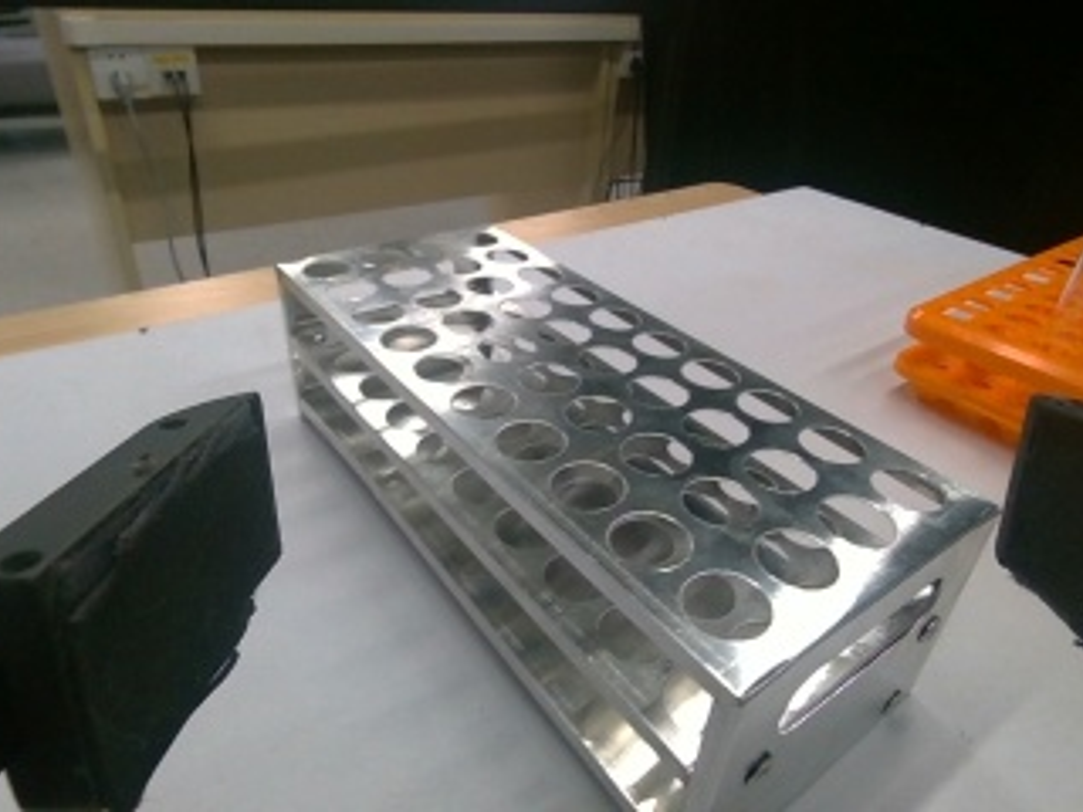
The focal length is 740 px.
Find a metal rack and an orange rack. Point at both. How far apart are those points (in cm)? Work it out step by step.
Metal rack: at (698, 556), depth ≈ 16.4 cm
Orange rack: at (993, 353), depth ≈ 32.6 cm
Offset in the image plane ≈ 17.3 cm
Depth offset = 32.6 - 16.4 = 16.2 cm
Total distance = √(offset in the image plane² + depth offset²) = √(17.3² + 16.2²) = 23.7 cm
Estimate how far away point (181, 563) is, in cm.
6.9
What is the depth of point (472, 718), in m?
0.21
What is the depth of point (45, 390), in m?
0.34
